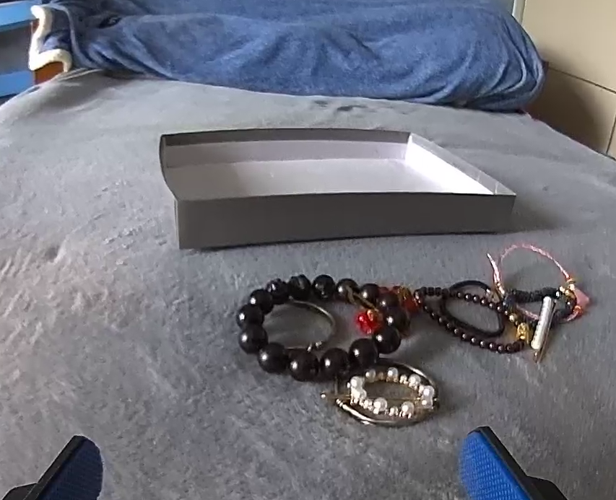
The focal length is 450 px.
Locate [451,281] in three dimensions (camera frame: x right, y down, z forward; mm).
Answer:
(98, 19, 292)

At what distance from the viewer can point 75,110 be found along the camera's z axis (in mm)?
665

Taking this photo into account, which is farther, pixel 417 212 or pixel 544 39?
pixel 544 39

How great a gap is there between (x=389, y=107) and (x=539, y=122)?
527 mm

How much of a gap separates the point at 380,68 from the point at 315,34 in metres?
0.186

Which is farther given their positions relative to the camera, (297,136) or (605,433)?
(297,136)

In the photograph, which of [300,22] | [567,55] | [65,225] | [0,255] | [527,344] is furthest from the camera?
[567,55]

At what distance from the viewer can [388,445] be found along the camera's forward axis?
0.166 meters

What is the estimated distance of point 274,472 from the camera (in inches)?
5.87

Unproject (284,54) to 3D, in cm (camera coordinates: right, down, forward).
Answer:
(-5.3, -49.6, 104.6)

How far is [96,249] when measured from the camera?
287 millimetres

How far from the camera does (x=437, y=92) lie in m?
1.070

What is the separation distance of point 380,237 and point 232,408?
197mm

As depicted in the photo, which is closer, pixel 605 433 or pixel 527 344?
pixel 605 433

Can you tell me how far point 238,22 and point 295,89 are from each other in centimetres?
26.2

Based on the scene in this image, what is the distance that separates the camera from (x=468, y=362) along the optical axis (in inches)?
8.58

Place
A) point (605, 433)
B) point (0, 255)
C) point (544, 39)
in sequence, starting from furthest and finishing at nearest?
point (544, 39), point (0, 255), point (605, 433)

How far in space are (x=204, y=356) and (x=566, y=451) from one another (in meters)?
0.179

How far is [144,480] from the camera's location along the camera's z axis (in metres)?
0.138

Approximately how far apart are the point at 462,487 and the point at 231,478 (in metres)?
0.090

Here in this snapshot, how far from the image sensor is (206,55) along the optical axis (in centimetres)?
103.2

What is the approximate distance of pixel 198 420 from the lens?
16.9 centimetres

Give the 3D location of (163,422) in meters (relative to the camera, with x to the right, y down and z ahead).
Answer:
(-0.059, 0.069, 0.165)
